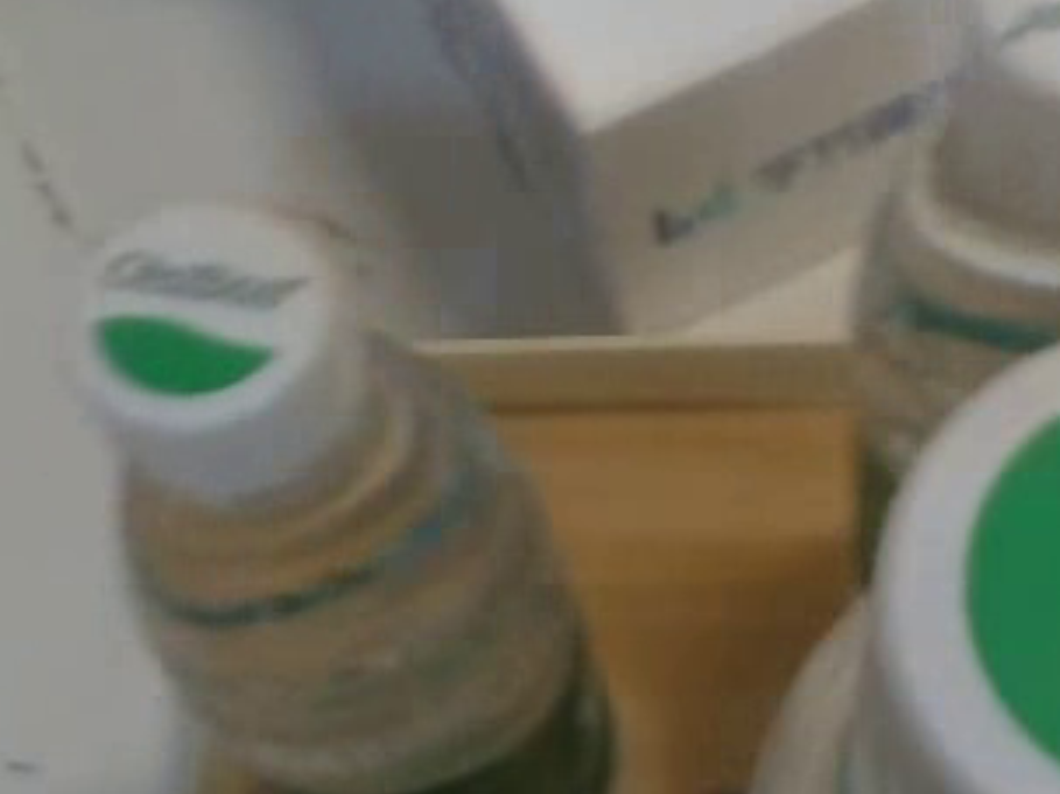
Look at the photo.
1. Swinging the camera left or right would put the bottle @ (358, 613) farther from the centre of view. Which is it?
right
2. Would a gripper entering from the right border of the photo reach the bottle @ (358, 613) sooner than one entering from the left border?
no
3. Which way, left or right, should the robot turn its wrist to bring the white-and-green cap @ (225, 355) to the middle of the picture?
left
